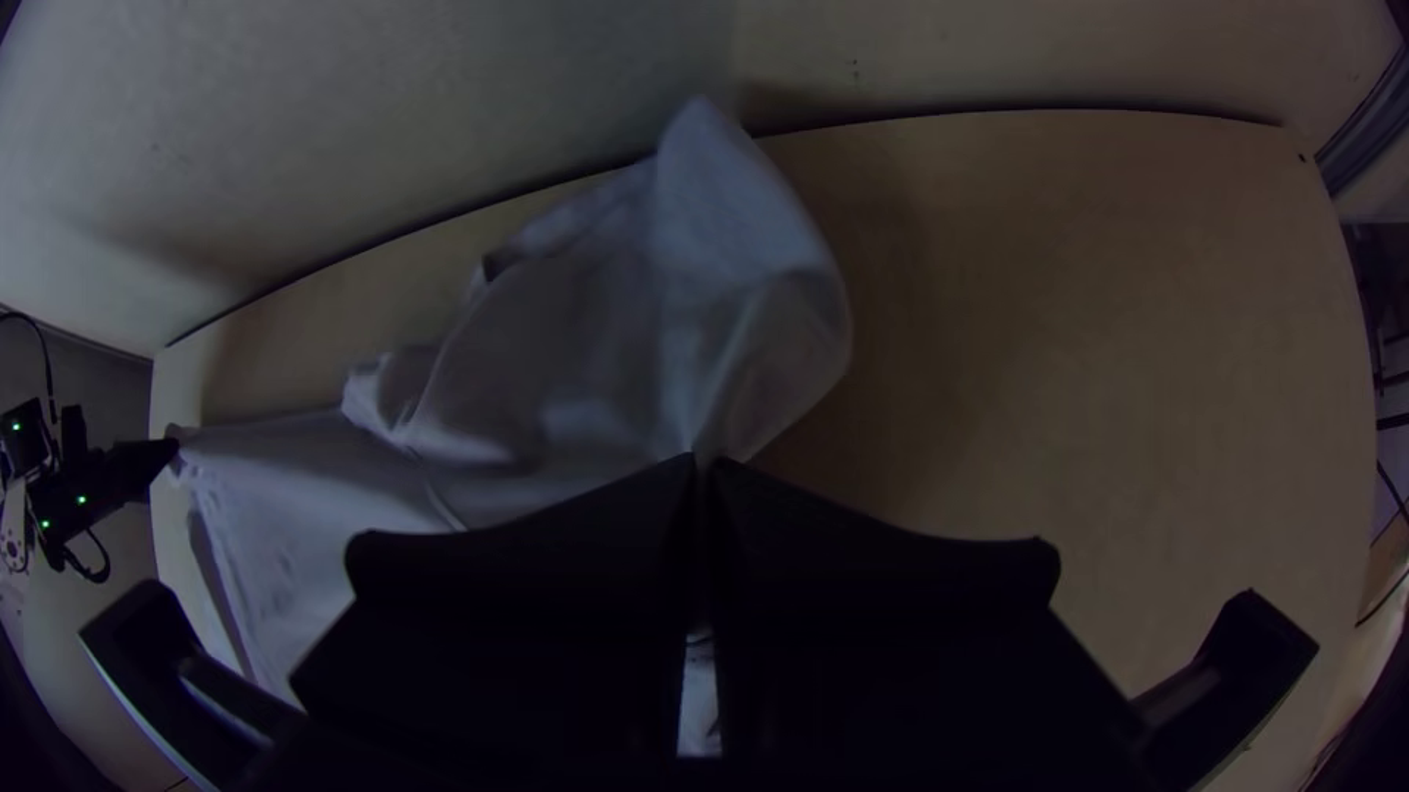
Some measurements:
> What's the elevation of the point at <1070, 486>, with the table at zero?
Approx. 0.0 centimeters
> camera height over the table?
Approx. 16.5 centimeters
